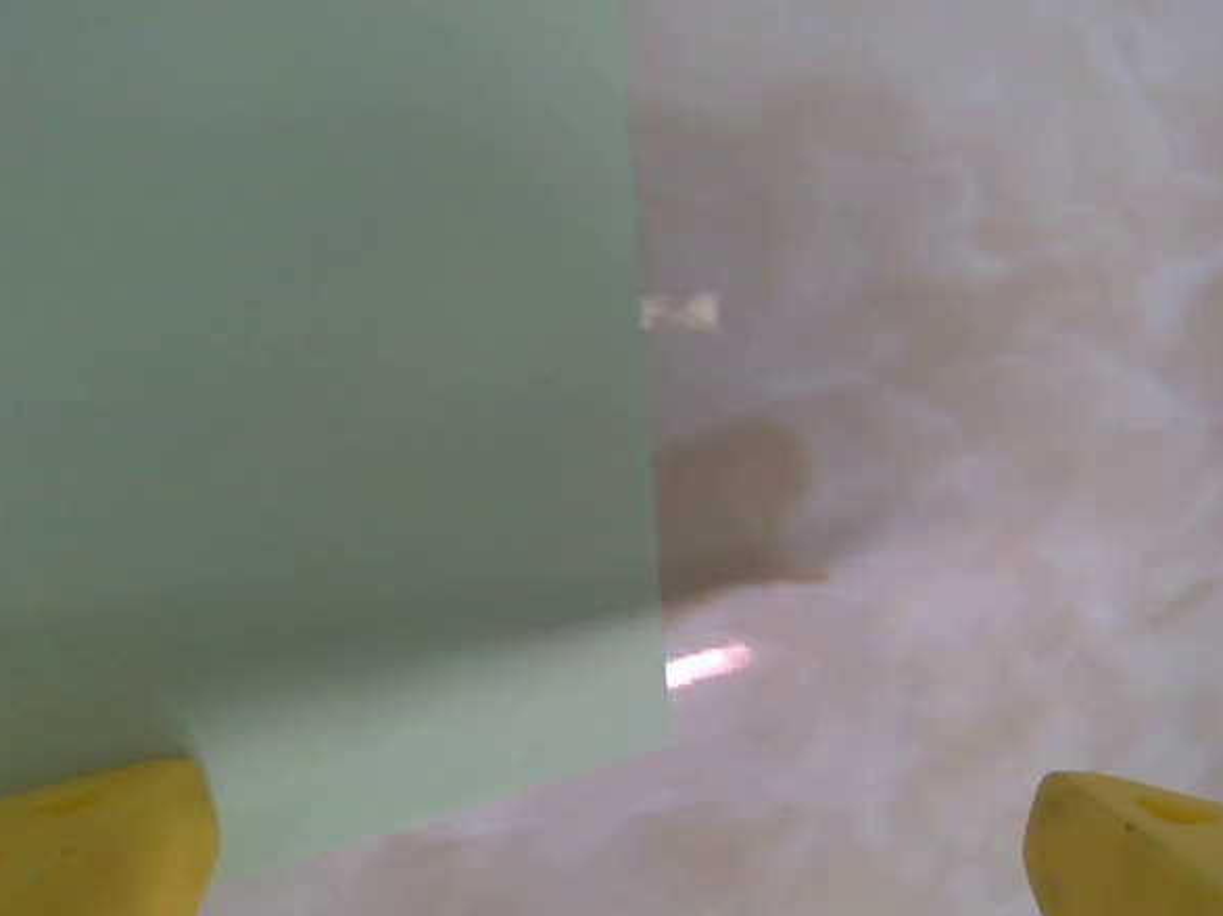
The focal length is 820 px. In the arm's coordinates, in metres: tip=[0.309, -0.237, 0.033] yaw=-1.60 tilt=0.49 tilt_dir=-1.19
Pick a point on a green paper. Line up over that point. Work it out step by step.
Green paper: at (305, 460)
Where the gripper would land: (557, 727)
Offset right in the image ~ -0.028 m
Offset up in the image ~ 0.039 m
Image right, in the arm's axes = (cos(yaw), sin(yaw)) = (cos(-1.60), sin(-1.60)) = (-0.029, -1.000)
Image up, in the arm's axes = (-sin(yaw), cos(yaw)) = (1.000, -0.029)
Move = offset right * image right + offset up * image up = -0.028 * (-0.029, -1.000) + 0.039 * (1.000, -0.029) = (0.040, 0.027) m
New position = tip + move = (0.309, -0.237) + (0.040, 0.027) = (0.349, -0.210) m
Length of the move = sqrt(0.040**2 + 0.027**2) = 0.048 m
Lined up to begin with (within 0.02 m)? 0.048 >= 0.02, so no
